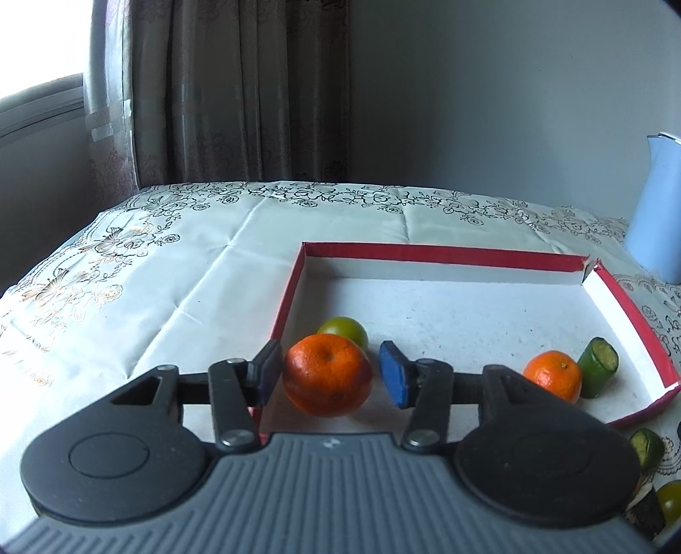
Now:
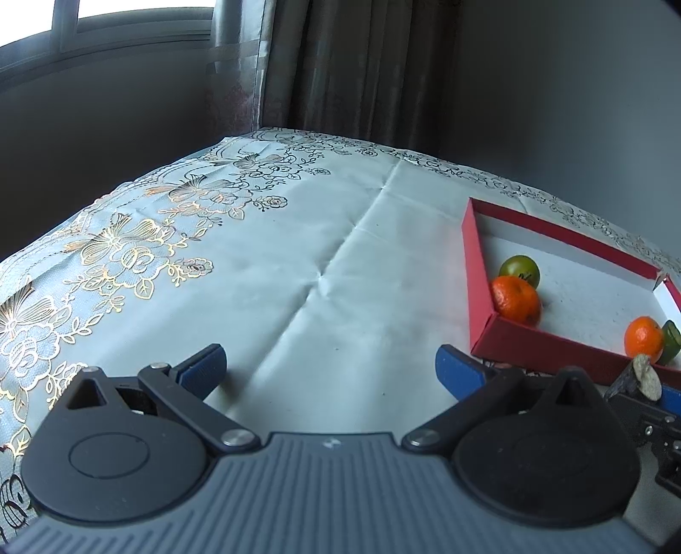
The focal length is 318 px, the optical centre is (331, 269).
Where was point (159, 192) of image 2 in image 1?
[29, 297]
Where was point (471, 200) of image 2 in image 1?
[305, 246]
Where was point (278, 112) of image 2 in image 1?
[154, 169]
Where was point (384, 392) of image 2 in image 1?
hidden
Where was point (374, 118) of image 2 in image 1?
[263, 147]
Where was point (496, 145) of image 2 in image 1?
[403, 142]
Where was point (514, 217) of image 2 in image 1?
[364, 250]
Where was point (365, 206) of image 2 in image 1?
[197, 276]
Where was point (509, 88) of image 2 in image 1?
[408, 80]
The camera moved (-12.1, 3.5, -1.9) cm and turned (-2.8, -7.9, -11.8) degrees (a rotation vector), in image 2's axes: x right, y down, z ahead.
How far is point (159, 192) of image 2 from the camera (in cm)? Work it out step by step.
Match in image 1: (29, 297)
Lens distortion: too large to triangulate
Depth by eye ≈ 30.5 cm
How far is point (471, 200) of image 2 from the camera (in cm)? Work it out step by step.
Match in image 1: (305, 246)
Lens distortion: too large to triangulate
Depth by eye ≈ 29.6 cm
